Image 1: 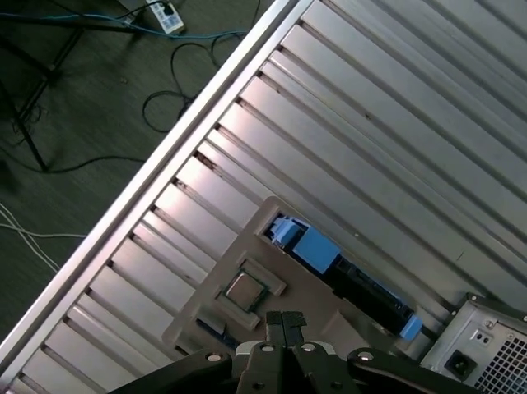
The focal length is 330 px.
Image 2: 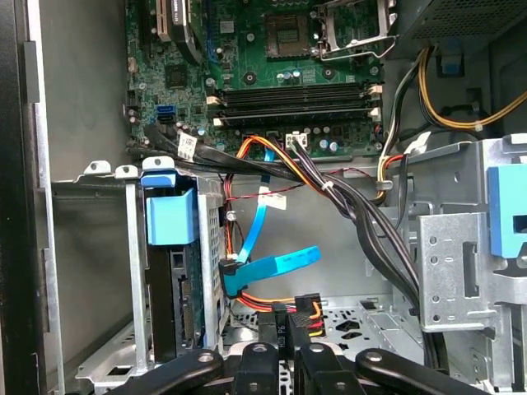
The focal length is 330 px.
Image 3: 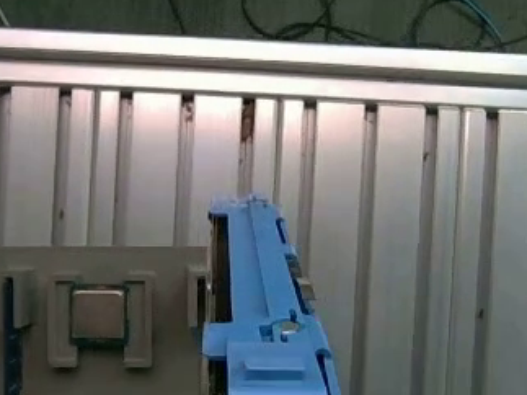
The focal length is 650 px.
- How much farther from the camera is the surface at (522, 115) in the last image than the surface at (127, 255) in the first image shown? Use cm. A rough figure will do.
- 7 centimetres.
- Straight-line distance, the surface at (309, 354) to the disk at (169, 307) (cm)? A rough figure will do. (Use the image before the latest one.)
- 10 centimetres.
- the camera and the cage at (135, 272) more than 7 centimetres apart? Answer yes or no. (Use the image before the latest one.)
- Yes.
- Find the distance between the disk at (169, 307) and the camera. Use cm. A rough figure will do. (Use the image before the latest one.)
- 18 centimetres.
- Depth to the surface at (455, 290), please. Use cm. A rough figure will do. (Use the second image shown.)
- 17 centimetres.
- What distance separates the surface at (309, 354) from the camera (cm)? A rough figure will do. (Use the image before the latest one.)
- 11 centimetres.
